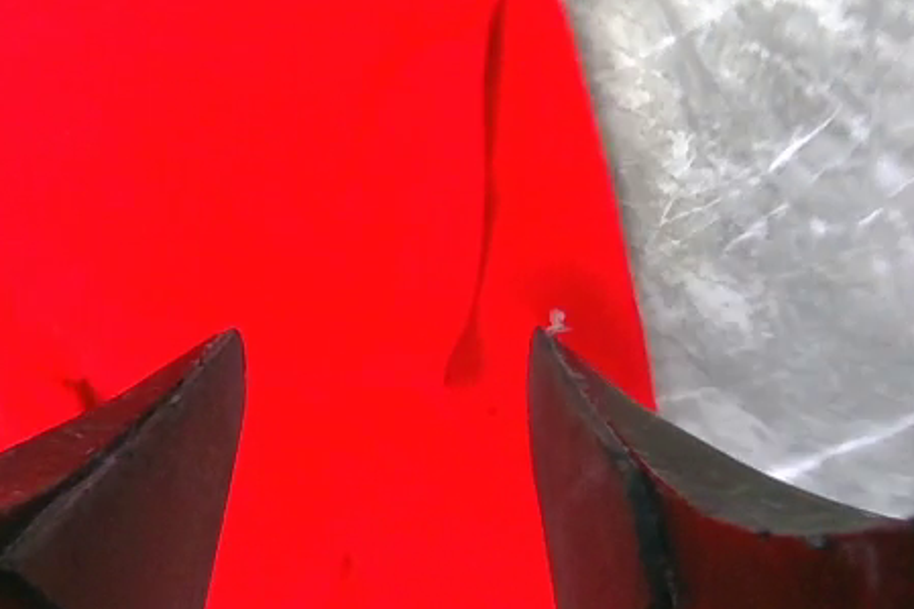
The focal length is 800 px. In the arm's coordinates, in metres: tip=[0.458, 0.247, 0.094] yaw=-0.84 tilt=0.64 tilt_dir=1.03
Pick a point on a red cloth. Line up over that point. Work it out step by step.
Red cloth: at (139, 62)
Going straight down, the gripper lands at: (441, 268)
Gap right in the image ≈ -0.081 m
Gap up in the image ≈ 0.050 m
Image right, in the arm's axes = (cos(yaw), sin(yaw)) = (cos(-0.84), sin(-0.84)) = (0.667, -0.745)
Image up, in the arm's axes = (-sin(yaw), cos(yaw)) = (0.745, 0.667)
Move = gap right × image right + gap up × image up = -0.081 × (0.667, -0.745) + 0.050 × (0.745, 0.667) = (-0.017, 0.094) m
Goal = tip + move = (0.458, 0.247) + (-0.017, 0.094) = (0.441, 0.341) m
Length of the move = √((-0.017)² + 0.094²) = 0.096 m
Lined up before moving (within 0.02 m)? 0.096 ≥ 0.02, so no
